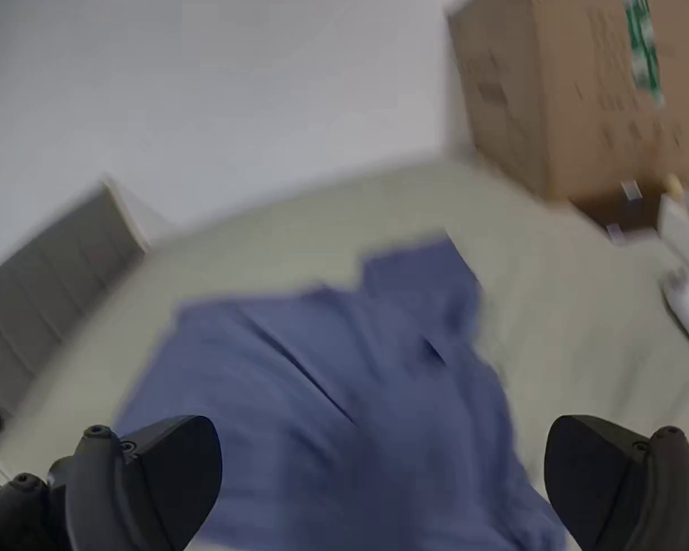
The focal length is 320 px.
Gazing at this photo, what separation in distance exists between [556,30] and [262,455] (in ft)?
2.63

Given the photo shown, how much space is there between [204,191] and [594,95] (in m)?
1.33

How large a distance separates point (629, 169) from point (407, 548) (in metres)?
0.79

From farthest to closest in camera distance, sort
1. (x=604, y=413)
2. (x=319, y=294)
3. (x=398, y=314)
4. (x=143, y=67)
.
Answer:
(x=143, y=67) → (x=319, y=294) → (x=398, y=314) → (x=604, y=413)

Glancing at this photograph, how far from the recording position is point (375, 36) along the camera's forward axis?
0.89 meters

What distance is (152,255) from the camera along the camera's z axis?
120.5cm

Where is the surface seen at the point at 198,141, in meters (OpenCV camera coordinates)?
(-0.588, -0.523, 1.115)

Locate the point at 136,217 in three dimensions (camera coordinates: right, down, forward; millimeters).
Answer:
(-988, -267, 1299)

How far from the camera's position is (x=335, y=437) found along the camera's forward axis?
325 mm

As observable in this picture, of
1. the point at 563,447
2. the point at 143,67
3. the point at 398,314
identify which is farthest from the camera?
the point at 143,67

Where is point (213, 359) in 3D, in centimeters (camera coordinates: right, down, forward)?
(-22.6, 14.2, 50.7)

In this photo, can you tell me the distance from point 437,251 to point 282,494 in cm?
44.3

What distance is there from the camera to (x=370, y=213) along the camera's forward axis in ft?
2.60

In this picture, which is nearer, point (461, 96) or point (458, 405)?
point (458, 405)

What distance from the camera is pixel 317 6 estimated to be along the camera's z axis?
2.723ft

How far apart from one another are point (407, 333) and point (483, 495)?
234 millimetres

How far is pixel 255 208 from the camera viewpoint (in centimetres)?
118.0

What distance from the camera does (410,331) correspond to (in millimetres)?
417

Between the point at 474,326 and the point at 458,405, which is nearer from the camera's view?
the point at 458,405

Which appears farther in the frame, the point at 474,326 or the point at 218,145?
the point at 218,145

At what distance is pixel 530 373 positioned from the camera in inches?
12.05

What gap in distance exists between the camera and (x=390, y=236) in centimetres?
66.1

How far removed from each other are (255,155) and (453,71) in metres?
0.79
